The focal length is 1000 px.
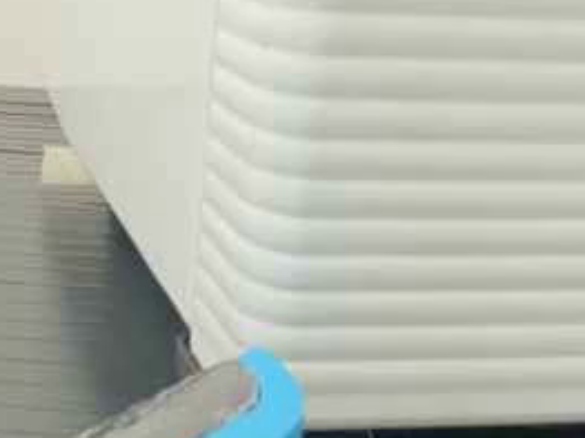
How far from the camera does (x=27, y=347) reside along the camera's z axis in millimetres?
363

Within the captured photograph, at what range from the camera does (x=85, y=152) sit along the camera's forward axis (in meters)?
0.459

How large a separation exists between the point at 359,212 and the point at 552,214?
0.156 ft

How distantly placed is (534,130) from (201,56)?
0.269ft

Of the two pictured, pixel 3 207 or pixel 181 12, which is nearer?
pixel 181 12

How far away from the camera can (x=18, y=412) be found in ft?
1.030

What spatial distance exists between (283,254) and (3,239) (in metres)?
0.291

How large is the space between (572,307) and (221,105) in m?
0.099

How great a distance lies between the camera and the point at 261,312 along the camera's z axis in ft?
0.785

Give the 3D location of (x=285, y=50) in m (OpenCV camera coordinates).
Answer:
(-0.002, -0.036, 0.219)

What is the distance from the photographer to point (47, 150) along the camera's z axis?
676mm

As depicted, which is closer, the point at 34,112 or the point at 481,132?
the point at 481,132

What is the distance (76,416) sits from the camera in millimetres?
316

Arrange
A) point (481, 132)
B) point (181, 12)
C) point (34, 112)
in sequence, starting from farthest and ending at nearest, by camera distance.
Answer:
point (34, 112), point (181, 12), point (481, 132)

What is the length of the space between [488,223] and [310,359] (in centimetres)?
5.2

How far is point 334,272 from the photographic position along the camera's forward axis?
239 mm

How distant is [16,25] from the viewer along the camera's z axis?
108.2 centimetres

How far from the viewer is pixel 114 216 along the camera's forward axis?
54.5 cm

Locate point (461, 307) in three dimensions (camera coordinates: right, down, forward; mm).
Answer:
(40, 22, 251)

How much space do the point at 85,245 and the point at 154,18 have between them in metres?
0.203

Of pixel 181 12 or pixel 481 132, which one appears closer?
pixel 481 132

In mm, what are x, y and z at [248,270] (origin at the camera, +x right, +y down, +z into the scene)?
(-10, 12, 239)

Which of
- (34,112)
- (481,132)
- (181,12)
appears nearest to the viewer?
(481,132)
